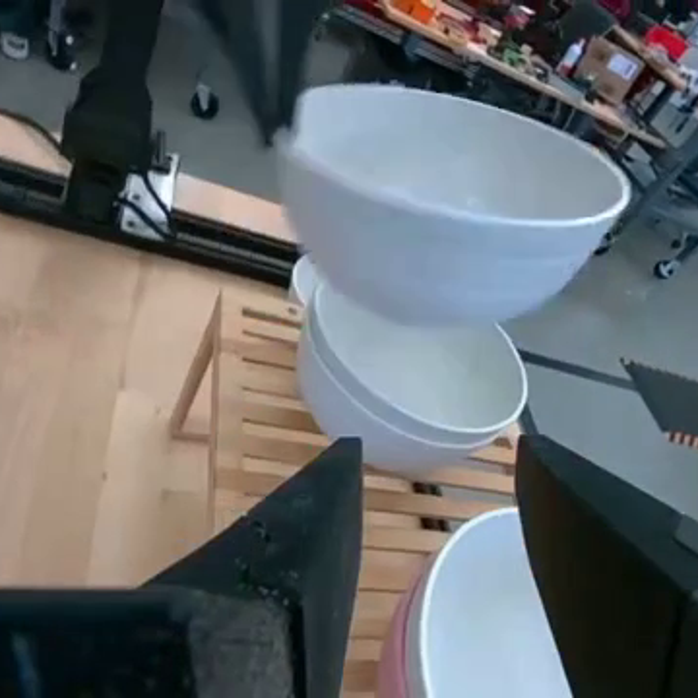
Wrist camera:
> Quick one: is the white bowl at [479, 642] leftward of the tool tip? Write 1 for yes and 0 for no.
0
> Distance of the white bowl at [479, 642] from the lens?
The depth is 30.8 centimeters.
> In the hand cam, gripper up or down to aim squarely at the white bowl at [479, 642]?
Shift down, then it points at the white bowl at [479, 642].
